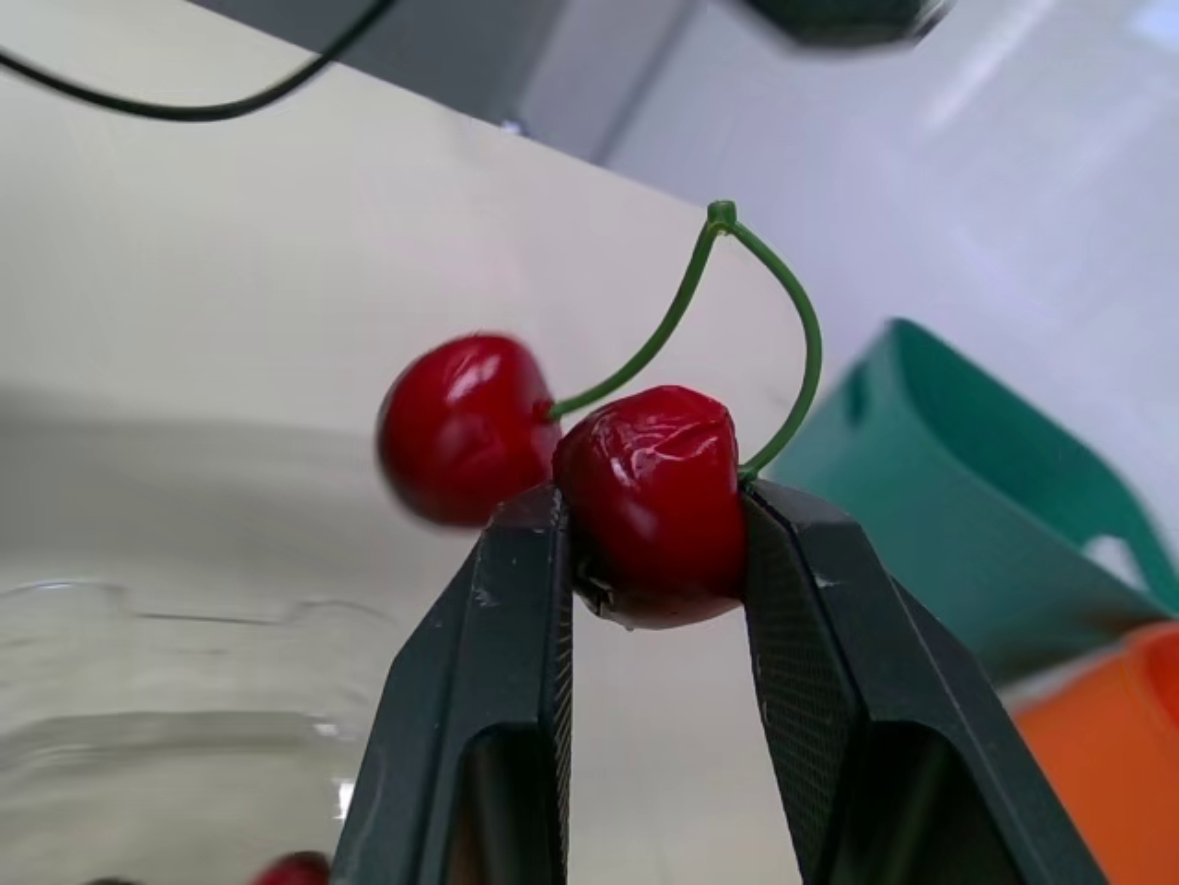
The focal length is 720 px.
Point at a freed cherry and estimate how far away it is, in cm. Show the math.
Location: (645, 471)
Endpoints: (634, 395), (673, 626)
Size in pixels = √((673 - 634)² + (626 - 395)²) = 234 px
Actual size ≈ 3.0 cm
Distance from the camera = focal length × actual size / size in pixels = 720 × 3.0 / 234 = 9.2 cm
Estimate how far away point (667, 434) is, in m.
0.088
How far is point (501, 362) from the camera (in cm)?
10.6
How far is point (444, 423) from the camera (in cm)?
10.0
